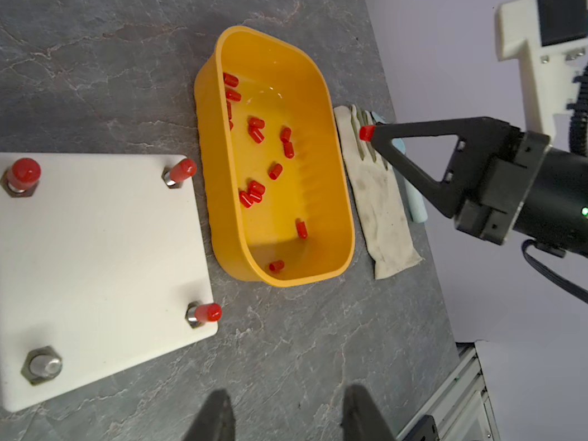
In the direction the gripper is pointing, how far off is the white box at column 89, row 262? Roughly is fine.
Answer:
9cm
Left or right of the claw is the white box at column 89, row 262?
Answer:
Left
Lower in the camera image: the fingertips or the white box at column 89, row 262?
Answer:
The fingertips
